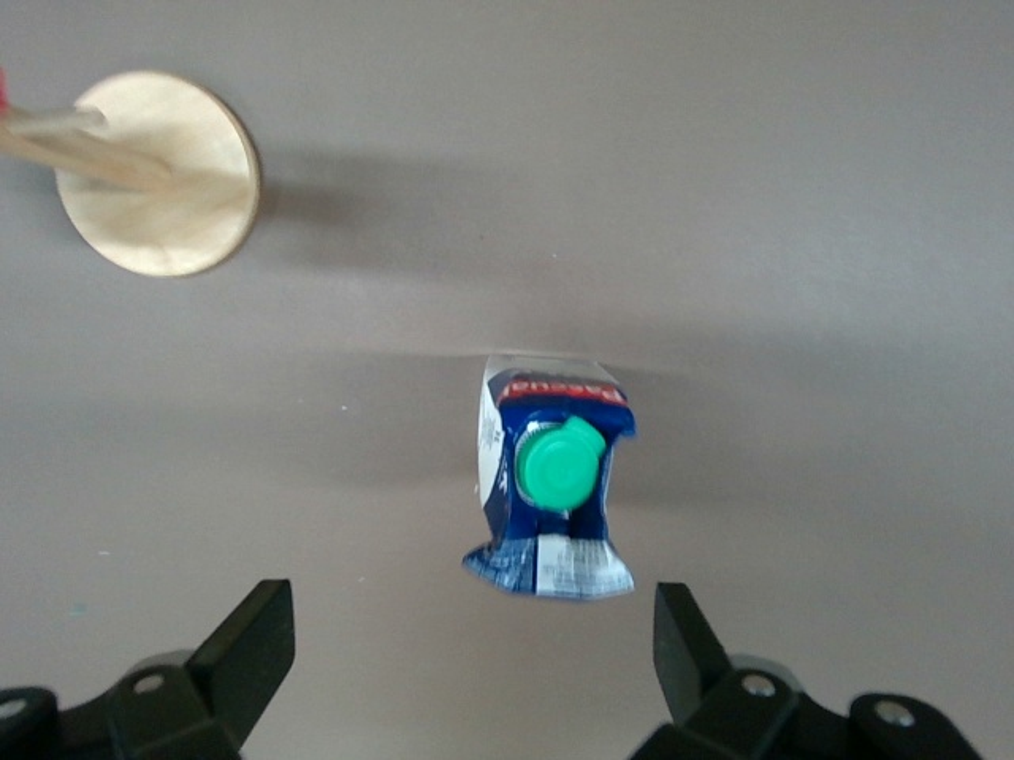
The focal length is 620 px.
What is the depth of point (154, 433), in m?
0.425
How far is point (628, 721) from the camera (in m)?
0.472
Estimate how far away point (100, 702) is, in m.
0.095
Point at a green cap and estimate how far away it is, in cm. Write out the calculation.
Pixel: (558, 458)
Edges: (545, 509), (569, 419)
Size in pixels = sqrt((569 - 545)**2 + (509 - 419)**2) = 93 px
Actual size ~ 3.6 cm
Distance = focal length * actual size / size in pixels = 620 * 3.6 / 93 = 24.0 cm
